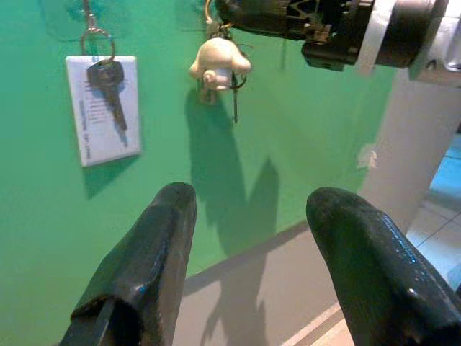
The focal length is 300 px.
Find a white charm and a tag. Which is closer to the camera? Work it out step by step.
White charm: at (220, 58), depth ≈ 21.0 cm
Tag: at (103, 143), depth ≈ 23.3 cm
Comparison: 21.0 < 23.3
Closer: white charm
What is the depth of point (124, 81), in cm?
22.2
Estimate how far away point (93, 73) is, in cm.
20.5
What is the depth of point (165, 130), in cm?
26.4
